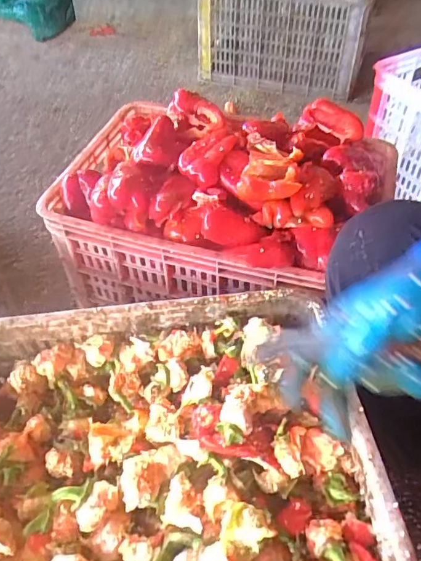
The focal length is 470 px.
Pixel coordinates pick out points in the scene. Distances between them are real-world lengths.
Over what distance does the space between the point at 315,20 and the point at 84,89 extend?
741 millimetres

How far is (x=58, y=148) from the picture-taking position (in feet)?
4.300

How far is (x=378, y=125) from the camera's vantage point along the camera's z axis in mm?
1076

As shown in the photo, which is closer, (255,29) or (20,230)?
(20,230)

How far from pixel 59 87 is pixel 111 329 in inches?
46.20

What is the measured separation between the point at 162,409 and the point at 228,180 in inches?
12.65

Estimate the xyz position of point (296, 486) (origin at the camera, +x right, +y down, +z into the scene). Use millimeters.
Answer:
(88, 211, 495)

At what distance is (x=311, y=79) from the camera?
1490 millimetres

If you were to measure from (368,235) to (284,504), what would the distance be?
0.280 metres

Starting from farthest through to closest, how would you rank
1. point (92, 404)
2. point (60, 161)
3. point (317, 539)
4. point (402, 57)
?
point (60, 161) > point (402, 57) > point (92, 404) > point (317, 539)

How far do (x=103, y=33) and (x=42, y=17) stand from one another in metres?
0.237

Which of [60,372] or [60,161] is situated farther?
[60,161]

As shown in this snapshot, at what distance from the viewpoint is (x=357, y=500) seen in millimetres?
484

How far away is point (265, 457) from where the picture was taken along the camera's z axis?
1.608 ft

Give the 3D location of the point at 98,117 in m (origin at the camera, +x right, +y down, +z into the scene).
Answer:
(-0.322, -0.468, 1.335)

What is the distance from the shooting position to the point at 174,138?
78.5cm

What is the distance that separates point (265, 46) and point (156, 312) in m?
1.166

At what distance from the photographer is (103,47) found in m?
1.679

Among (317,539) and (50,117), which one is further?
(50,117)

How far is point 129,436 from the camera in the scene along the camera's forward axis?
0.541 metres

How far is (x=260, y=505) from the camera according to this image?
48.0cm

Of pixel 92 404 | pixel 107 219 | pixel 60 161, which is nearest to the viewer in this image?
pixel 92 404

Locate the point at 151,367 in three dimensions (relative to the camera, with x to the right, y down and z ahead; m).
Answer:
(-0.074, 0.108, 0.591)
